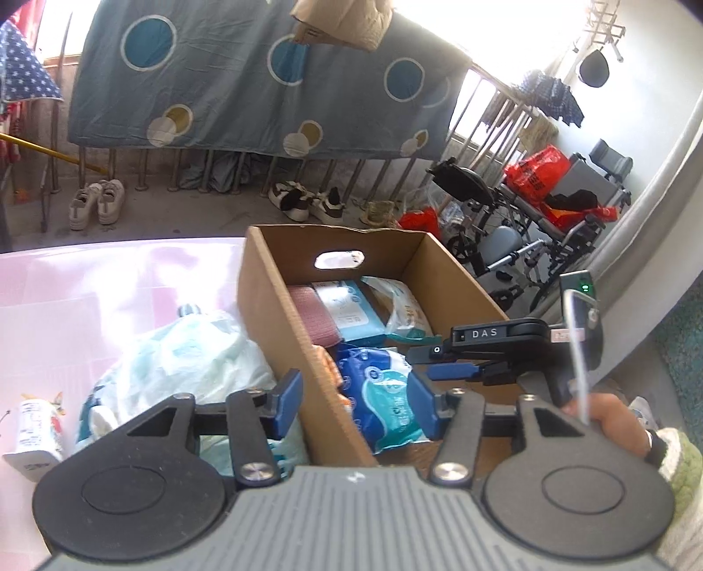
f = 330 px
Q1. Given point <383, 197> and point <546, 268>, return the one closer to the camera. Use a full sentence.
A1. Of point <383, 197> and point <546, 268>, the one in front from the camera's view is point <546, 268>.

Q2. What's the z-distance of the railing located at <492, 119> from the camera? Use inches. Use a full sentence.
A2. The camera is separated from the railing located at <492, 119> by 62.8 inches.

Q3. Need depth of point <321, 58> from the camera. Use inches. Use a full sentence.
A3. Point <321, 58> appears at a camera distance of 40.0 inches.

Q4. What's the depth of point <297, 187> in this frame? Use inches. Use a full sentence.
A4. As far as I can tell, point <297, 187> is 54.1 inches from the camera.

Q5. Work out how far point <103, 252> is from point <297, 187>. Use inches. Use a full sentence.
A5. Point <297, 187> lies at a distance from point <103, 252> of about 43.7 inches.

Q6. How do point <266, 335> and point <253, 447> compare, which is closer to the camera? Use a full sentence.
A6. Looking at point <266, 335> and point <253, 447>, what sits nearer the lens is point <253, 447>.

